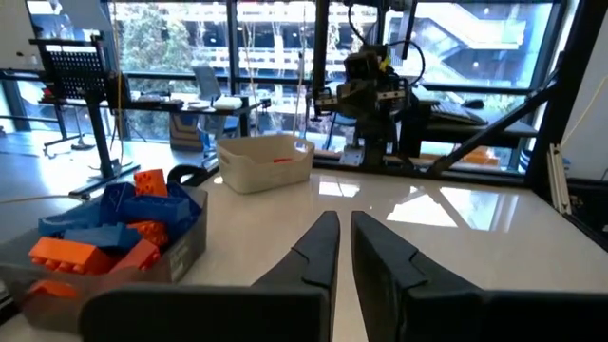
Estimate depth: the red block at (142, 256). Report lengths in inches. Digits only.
12.0
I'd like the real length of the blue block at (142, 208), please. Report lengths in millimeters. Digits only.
74
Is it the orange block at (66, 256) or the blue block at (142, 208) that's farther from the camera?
blue block
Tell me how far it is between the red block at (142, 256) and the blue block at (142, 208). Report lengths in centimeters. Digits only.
7.0
